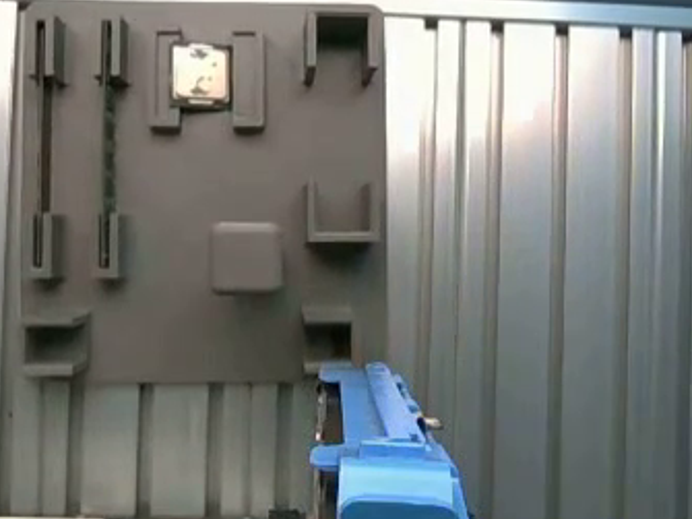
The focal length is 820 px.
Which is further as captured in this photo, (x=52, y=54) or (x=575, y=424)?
(x=575, y=424)

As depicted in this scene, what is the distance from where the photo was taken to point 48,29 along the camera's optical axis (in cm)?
43.3

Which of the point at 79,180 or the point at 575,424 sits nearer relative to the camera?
the point at 79,180

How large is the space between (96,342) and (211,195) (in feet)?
0.341

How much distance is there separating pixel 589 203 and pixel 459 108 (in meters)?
0.096

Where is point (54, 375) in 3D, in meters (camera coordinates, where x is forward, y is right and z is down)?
(0.419, -0.150, 0.059)

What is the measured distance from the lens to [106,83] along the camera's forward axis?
0.440 m

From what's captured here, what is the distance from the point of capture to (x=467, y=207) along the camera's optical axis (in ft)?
1.580

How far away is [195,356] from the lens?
460 millimetres

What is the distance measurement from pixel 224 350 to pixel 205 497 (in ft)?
0.277

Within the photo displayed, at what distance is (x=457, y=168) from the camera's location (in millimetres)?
483

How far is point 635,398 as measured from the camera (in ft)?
1.600

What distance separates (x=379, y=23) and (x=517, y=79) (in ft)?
0.312

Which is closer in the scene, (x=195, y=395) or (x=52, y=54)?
(x=52, y=54)

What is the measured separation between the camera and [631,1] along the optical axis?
1.623 feet

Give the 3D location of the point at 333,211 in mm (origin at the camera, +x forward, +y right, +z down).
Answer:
(462, -7, -27)

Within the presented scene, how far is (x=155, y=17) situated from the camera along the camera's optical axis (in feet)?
1.501

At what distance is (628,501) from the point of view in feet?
1.595

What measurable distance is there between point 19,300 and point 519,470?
300 mm

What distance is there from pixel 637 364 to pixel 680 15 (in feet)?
0.695

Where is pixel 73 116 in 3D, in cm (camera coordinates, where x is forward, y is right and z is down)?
(45.4, -15.3, -8.0)
